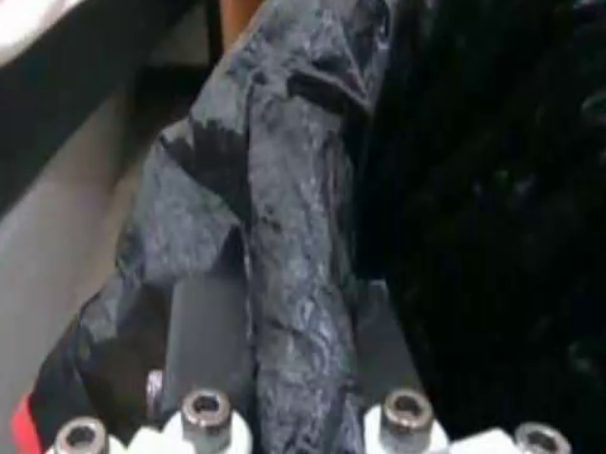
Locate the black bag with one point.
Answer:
[301, 338]

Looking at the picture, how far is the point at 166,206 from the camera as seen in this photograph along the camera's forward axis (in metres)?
0.129

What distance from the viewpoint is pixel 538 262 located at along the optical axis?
200mm

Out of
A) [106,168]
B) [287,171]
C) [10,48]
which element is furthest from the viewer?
[106,168]

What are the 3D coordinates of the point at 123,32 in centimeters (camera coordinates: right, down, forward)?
(-21.0, -17.0, 70.3)

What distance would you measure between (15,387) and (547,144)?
51.4cm

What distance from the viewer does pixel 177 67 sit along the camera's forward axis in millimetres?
1219

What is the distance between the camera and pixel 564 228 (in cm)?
19.6

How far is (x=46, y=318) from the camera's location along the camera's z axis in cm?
62.6

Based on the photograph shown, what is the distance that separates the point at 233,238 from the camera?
4.96 inches

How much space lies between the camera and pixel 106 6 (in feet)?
2.098

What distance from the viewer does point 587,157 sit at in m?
0.190

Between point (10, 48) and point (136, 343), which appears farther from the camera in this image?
point (10, 48)

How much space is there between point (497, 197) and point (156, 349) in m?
0.112

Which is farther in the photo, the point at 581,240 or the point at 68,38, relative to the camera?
the point at 68,38

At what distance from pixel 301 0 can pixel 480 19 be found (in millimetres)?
54

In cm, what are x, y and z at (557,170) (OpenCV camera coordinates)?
(7.3, -1.2, 19.1)

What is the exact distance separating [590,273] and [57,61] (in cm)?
50.4
